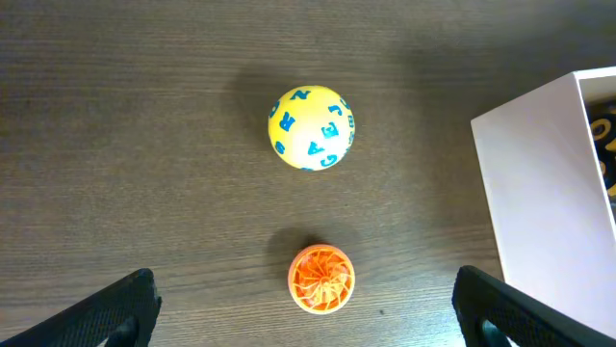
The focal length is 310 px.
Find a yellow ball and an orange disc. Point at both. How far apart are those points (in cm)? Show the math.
Yellow ball: pixel (311, 116), depth ≈ 21.6 cm
Orange disc: pixel (321, 273), depth ≈ 23.7 cm
Difference across the image ≈ 11.5 cm
Depth difference = 23.7 - 21.6 = 2.1 cm
Straight-line distance = sqrt(difference across the image^2 + depth difference^2) = sqrt(11.5^2 + 2.1^2) = 11.7 cm
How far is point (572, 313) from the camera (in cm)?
21.0
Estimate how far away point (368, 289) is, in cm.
26.8
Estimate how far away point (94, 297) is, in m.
0.073
